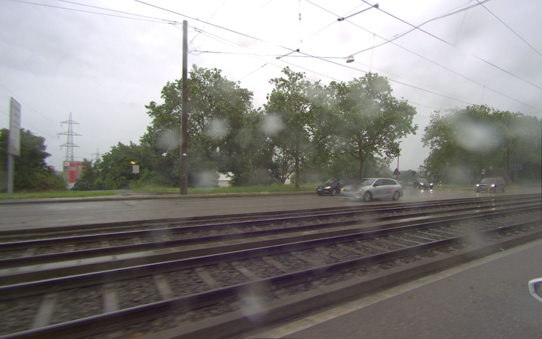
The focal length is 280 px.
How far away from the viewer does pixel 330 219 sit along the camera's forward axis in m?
10.3

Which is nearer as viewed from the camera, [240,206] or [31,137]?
[240,206]

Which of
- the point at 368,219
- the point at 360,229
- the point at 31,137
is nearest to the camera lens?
the point at 360,229

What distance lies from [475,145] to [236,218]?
52334 mm

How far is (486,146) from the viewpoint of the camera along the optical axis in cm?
4802

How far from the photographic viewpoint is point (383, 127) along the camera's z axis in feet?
121

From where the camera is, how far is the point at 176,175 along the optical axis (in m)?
36.7

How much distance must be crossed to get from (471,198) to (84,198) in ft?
80.7

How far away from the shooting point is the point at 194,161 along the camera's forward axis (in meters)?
36.9

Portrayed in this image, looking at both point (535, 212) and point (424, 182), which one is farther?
point (424, 182)

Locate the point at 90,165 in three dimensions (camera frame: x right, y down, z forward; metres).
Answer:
(-32.38, -1.11, 49.32)

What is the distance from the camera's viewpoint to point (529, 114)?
226 feet

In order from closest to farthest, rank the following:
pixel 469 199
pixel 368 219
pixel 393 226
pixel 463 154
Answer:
pixel 393 226 < pixel 368 219 < pixel 469 199 < pixel 463 154

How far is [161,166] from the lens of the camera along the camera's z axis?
36631 millimetres

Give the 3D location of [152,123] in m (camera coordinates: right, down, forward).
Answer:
(-15.69, -5.93, 35.99)

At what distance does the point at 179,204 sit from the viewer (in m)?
13.9

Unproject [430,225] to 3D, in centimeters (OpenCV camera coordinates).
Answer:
(508, 166, 896)

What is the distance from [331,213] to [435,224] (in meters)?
3.51

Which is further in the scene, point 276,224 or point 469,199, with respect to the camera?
point 469,199

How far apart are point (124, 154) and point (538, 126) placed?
97764mm

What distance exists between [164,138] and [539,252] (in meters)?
37.9

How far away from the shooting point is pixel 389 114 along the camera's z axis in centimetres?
3153

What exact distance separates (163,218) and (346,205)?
7878 mm
